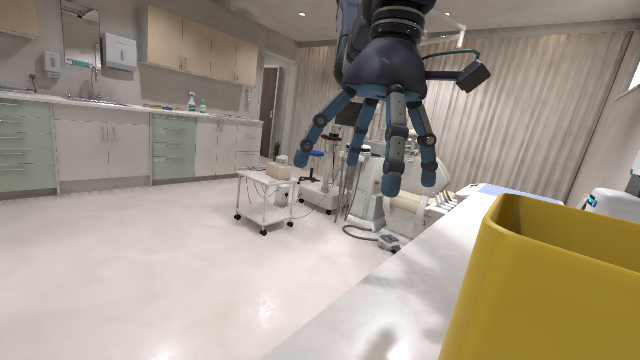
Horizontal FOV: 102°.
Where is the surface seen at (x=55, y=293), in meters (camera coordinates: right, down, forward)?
(-1.406, 0.603, 1.379)

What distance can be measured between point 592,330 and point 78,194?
140.35 inches

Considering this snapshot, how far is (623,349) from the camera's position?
8.2 centimetres

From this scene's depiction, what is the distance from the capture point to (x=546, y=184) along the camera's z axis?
3015 mm

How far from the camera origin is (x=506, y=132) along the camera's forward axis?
3.204 meters

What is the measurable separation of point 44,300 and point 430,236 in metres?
1.884

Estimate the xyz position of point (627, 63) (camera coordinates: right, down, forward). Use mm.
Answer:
(2862, -1084, 2416)

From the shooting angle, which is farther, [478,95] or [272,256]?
[478,95]

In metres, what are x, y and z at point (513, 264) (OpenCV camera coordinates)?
(0.073, 0.032, 0.097)

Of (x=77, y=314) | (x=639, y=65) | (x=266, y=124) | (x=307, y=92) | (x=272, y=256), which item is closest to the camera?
(x=77, y=314)

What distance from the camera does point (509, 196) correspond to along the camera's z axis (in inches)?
7.09

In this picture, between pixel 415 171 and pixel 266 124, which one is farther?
pixel 266 124

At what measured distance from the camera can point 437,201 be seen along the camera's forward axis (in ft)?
5.356

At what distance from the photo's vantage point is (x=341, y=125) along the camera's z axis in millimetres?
2840

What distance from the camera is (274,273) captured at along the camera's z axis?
1.834 m

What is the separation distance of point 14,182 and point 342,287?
291.6cm

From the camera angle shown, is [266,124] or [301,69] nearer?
[301,69]

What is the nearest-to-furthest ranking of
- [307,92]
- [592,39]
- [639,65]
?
[639,65]
[592,39]
[307,92]

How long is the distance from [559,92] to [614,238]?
3807 mm

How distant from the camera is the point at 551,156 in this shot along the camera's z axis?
115.46 inches

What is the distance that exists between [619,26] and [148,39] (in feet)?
15.799

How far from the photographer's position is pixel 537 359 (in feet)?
0.313

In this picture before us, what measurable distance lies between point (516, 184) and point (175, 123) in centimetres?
421.0
